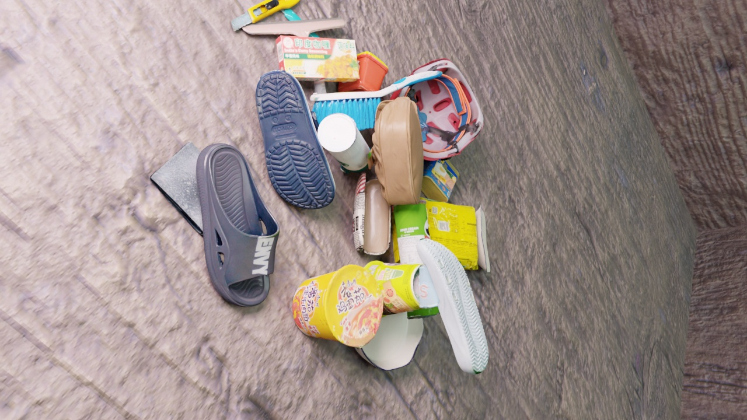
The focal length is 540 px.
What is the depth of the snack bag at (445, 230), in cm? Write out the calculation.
Opposite edges: (465, 205), (465, 268)
True size parallel to the image plane ≈ 14.3 cm
Apparent size = 268 - 205 = 63 px
Distance from the camera = focal length * true size / apparent size = 540 * 14.3 / 63 = 122.6 cm
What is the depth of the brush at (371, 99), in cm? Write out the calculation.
Opposite edges: (310, 98), (442, 72)
True size parallel to the image plane ≈ 26.7 cm
Apparent size = sqrt((442 - 310)^2 + (98 - 72)^2) = 135 px
Distance from the camera = focal length * true size / apparent size = 540 * 26.7 / 135 = 106.8 cm
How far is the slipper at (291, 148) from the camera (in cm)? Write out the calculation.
Opposite edges: (267, 72), (311, 209)
True size parallel to the image plane ≈ 25.6 cm
Apparent size = sqrt((311 - 267)^2 + (209 - 72)^2) = 144 px
Distance from the camera = focal length * true size / apparent size = 540 * 25.6 / 144 = 96.0 cm
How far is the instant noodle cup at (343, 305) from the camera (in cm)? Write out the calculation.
Opposite edges: (291, 305), (383, 305)
True size parallel to the image plane ≈ 16.2 cm
Apparent size = 383 - 291 = 92 px
Distance from the camera = focal length * true size / apparent size = 540 * 16.2 / 92 = 95.1 cm
